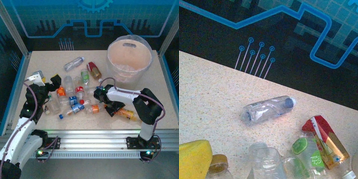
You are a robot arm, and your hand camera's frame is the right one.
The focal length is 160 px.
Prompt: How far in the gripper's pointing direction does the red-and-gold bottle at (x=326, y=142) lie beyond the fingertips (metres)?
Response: 0.254

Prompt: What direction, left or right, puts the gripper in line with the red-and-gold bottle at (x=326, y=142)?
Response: right

